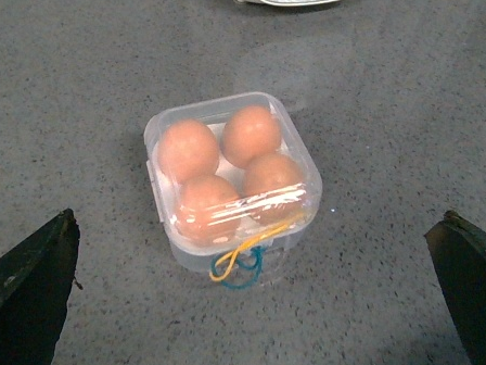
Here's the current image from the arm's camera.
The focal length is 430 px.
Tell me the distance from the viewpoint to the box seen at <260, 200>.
250 mm.
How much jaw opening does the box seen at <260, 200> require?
99 mm.
